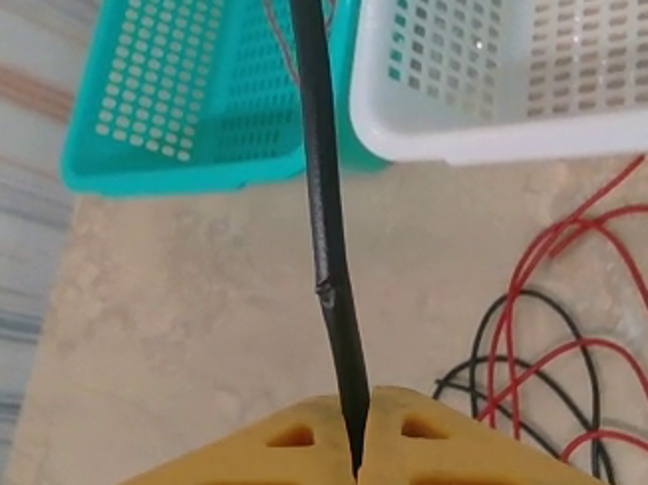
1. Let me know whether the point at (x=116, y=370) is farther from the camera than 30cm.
Yes
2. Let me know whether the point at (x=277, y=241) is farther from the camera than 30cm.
Yes
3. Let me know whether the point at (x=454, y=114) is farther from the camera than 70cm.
No
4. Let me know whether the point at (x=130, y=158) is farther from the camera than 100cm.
No
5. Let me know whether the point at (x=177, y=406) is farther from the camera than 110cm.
No
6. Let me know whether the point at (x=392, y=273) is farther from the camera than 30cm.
Yes
